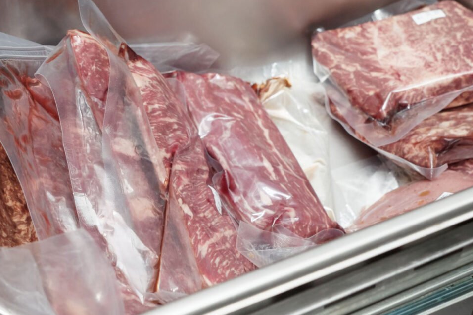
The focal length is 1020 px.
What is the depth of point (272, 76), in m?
1.07
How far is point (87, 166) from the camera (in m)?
0.77
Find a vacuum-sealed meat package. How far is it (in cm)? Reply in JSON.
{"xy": [182, 171], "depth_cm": 81.1}
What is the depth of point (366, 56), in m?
1.00
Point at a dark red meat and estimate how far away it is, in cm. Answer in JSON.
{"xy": [110, 161], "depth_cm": 77.5}
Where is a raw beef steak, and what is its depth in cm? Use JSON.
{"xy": [420, 61], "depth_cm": 99.3}
